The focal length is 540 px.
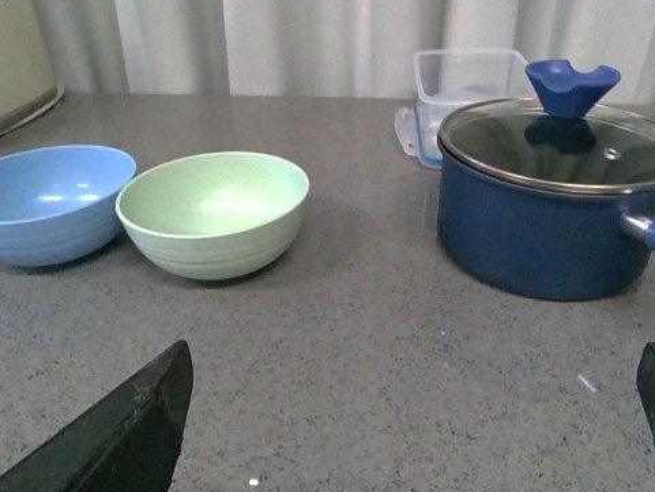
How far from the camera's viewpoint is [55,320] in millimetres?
365

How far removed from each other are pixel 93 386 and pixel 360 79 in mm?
578

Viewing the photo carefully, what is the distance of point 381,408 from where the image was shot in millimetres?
292

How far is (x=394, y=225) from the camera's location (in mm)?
456

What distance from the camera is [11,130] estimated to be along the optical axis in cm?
67.8

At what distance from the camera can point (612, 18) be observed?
0.670m

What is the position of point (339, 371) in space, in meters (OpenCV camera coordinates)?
(0.007, 0.072, 0.316)

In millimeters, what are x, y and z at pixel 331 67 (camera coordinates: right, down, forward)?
(6, -254, 767)

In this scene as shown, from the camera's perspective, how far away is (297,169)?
1.364 ft

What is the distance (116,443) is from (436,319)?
0.963 feet

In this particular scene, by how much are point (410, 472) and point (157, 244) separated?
0.204 m

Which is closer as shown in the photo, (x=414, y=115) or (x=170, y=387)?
(x=170, y=387)

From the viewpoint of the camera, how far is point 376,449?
270 mm

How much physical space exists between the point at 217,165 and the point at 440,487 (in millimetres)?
303

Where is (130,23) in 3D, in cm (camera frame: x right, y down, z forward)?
(-26.7, -30.2, 74.2)

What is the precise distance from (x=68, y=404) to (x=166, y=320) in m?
0.077

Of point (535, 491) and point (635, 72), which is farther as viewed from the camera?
point (635, 72)

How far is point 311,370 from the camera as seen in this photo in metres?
0.318

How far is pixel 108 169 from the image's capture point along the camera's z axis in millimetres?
468

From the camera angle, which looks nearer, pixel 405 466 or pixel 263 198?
pixel 405 466

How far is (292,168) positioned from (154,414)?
35.0cm

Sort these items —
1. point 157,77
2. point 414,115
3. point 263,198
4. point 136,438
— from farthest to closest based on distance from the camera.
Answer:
point 157,77 > point 414,115 > point 263,198 > point 136,438

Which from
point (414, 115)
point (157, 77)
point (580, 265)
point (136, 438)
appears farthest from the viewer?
point (157, 77)
